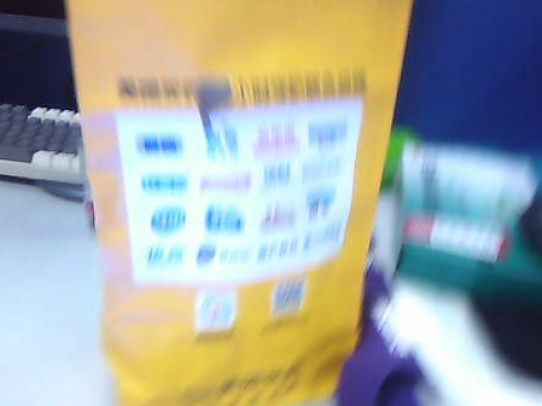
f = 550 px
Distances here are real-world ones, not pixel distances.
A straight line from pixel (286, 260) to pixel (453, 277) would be 6in long.
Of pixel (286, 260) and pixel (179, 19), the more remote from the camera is pixel (286, 260).
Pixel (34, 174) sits 24in from the camera.
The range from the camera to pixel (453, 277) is 14in.
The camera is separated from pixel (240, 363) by 12in.
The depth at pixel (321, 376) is 13in.
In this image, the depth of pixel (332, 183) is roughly 11in.
